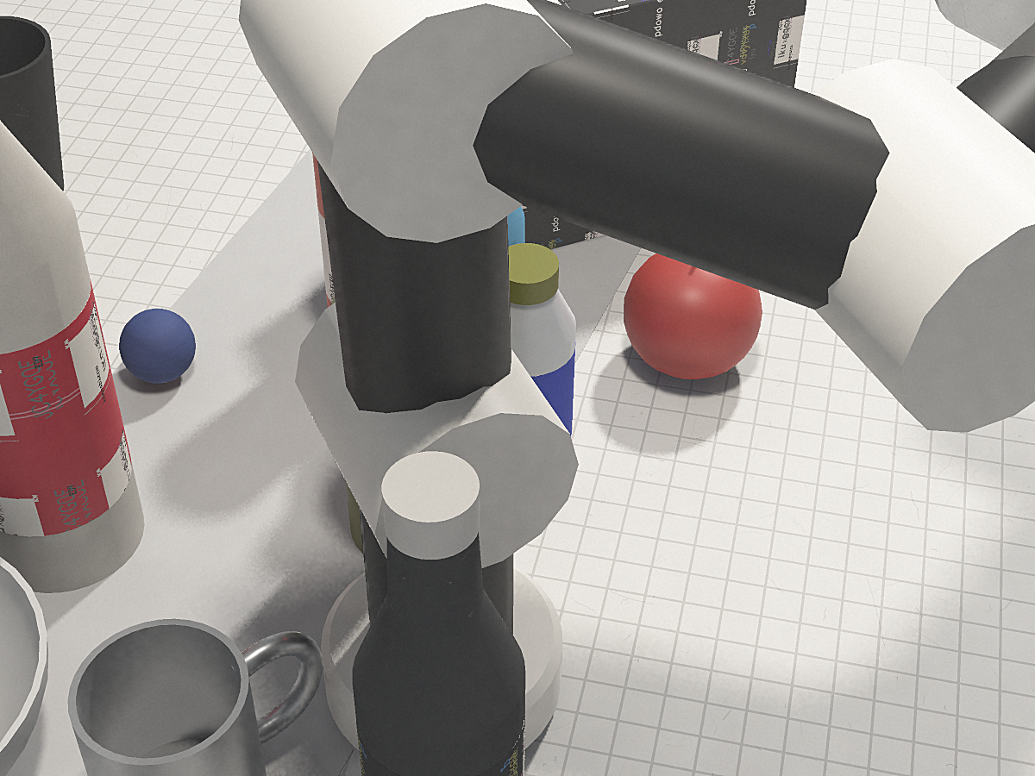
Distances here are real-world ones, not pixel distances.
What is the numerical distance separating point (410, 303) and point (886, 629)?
1.083 ft

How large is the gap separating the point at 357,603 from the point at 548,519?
139 mm

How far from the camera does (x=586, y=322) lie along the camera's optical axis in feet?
2.959

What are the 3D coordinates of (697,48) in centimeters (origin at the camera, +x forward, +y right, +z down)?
(89.5, 10.0, -18.9)

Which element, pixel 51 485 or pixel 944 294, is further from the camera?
pixel 51 485

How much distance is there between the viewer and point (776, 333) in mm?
897

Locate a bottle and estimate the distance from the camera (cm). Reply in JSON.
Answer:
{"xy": [437, 638], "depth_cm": 51.8}

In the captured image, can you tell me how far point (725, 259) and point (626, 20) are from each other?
1.350ft

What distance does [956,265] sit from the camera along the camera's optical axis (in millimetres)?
440

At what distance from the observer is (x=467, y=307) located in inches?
21.14

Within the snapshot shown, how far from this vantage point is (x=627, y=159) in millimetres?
469

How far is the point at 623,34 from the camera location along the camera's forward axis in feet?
1.577

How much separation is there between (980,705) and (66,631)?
41.5 centimetres

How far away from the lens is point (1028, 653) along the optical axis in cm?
73.6

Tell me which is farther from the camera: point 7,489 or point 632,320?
point 632,320

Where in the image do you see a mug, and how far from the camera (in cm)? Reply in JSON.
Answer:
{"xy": [183, 700], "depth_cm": 67.5}

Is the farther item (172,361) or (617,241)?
(617,241)

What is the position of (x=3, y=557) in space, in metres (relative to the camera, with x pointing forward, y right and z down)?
(0.747, -0.238, 0.079)

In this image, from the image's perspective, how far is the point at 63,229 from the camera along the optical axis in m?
0.651
